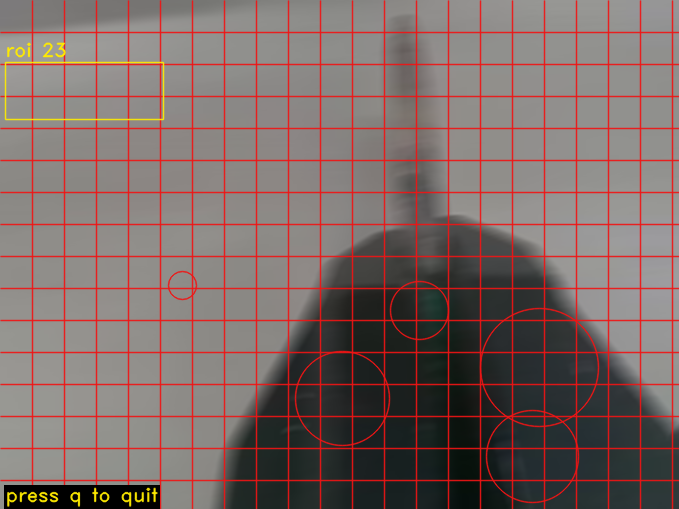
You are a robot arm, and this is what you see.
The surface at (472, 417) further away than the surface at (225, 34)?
no
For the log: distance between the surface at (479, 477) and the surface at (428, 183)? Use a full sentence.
In the real scene, the surface at (479, 477) and the surface at (428, 183) are separated by 4.1 cm, point to point.
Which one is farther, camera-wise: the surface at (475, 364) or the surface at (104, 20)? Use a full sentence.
Depth comparison of the surface at (475, 364) and the surface at (104, 20): the farther is the surface at (104, 20).
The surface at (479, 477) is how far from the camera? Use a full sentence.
The picture puts the surface at (479, 477) at a depth of 6.7 cm.
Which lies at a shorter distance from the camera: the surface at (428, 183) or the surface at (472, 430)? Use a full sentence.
Between the surface at (428, 183) and the surface at (472, 430), the one that comes first in depth is the surface at (472, 430).
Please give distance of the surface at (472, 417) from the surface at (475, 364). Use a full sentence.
As the crow flies, the surface at (472, 417) to the surface at (475, 364) is 0.4 cm.
